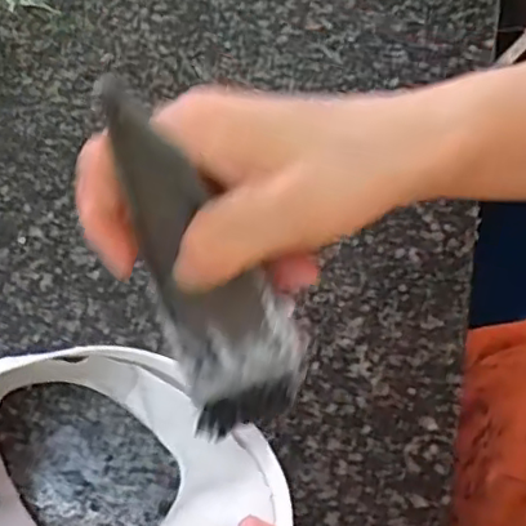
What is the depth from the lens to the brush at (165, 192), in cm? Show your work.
Edges: (108, 73), (229, 433)
Physical span across the view ~ 13.3 cm
Apparent span = sqrt((229 - 108)**2 + (433 - 73)**2) = 380 px
Focal length ~ 720 px
Distance from the camera = focal length * physical span / apparent span = 720 * 13.3 / 380 = 25.2 cm
